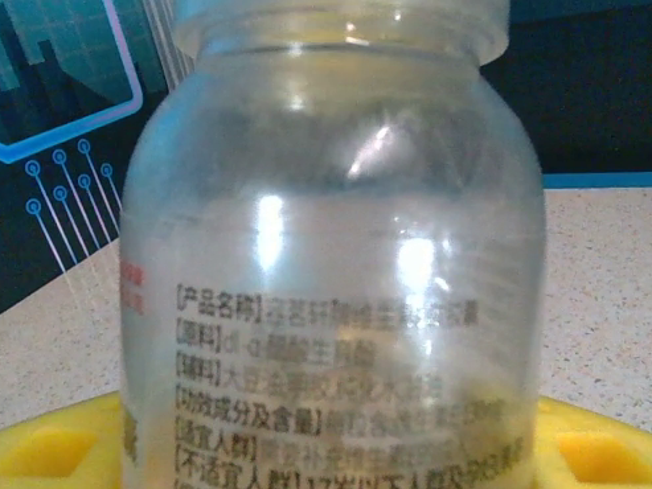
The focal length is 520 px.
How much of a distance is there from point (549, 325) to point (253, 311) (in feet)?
1.164

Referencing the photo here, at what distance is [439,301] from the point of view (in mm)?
51

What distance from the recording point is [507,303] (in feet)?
0.182

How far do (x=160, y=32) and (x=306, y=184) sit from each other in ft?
2.458

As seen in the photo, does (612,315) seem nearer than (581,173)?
Yes

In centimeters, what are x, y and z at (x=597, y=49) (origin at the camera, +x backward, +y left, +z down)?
(-52.7, -28.2, -20.3)

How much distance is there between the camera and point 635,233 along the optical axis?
0.444m

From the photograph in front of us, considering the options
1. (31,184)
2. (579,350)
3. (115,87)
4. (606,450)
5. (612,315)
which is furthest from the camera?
(115,87)

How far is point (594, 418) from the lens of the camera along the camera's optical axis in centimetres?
7.7

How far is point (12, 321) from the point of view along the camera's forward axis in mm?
515

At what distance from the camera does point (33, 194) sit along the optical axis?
563mm

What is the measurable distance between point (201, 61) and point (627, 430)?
0.075 meters

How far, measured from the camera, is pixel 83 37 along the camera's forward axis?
60.9 centimetres

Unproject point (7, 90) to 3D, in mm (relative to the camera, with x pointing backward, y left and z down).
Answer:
(-531, 340, -164)

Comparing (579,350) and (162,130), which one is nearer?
(162,130)

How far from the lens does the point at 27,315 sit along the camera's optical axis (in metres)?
0.521

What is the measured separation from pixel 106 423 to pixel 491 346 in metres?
0.054

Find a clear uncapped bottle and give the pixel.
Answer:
(337, 235)
